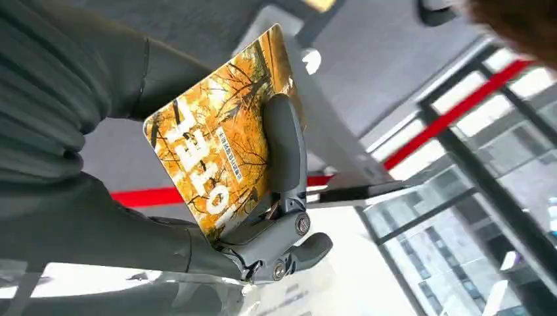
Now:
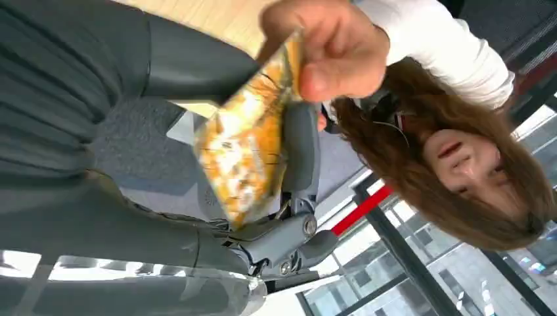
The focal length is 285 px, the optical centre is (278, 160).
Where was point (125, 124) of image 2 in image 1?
[195, 40]
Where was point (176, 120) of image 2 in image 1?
[242, 33]
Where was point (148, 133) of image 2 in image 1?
[216, 49]
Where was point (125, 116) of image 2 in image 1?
[194, 31]
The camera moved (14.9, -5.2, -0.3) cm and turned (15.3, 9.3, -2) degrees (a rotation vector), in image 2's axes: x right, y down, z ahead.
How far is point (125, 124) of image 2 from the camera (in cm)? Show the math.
Same point in image 1: (195, 40)
Lens distortion: small
Without the rotation = (195, 40) rotated by (-15.3, -9.3, 2) degrees = (153, 115)
Parallax in x = 153 - 125 = 28 px
Pixels from centre = 153 - 278 = -125 px
Depth = (focal length · move right - pixels from centre · move ahead) / parallax = (285 · 14.9 - (-125) · (-0.3)) / 28 = (4246.5 - 37.5) / 28 = 4209 / 28 = 150.3 cm
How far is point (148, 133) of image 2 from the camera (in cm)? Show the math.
Same point in image 1: (216, 49)
Lens distortion: small
Without the rotation = (216, 49) rotated by (-15.3, -9.3, 2) degrees = (174, 124)
Parallax in x = 174 - 148 = 26 px
Pixels from centre = 174 - 278 = -104 px
Depth = (focal length · move right - pixels from centre · move ahead) / parallax = (285 · 14.9 - (-104) · (-0.3)) / 26 = (4246.5 - 31.2) / 26 = 4215.3 / 26 = 162.1 cm
